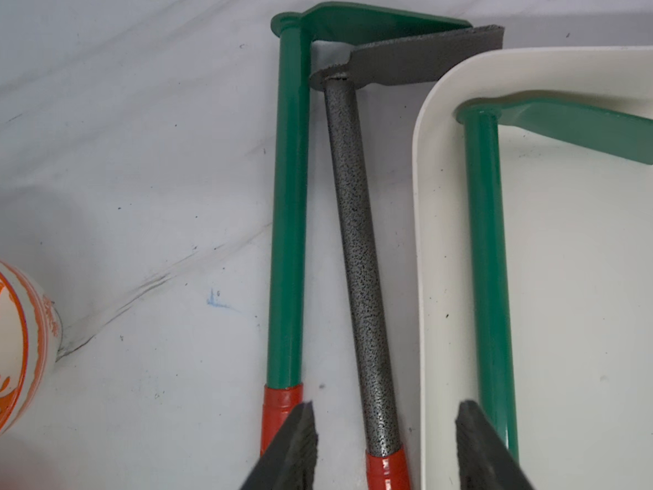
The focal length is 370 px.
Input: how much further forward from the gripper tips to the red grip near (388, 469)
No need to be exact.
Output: Still 7 cm.
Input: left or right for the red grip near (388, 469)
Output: Hmm, right.
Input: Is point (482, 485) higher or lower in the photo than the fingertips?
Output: Point (482, 485) is lower in the photo.
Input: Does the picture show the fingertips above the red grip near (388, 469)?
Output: Yes.
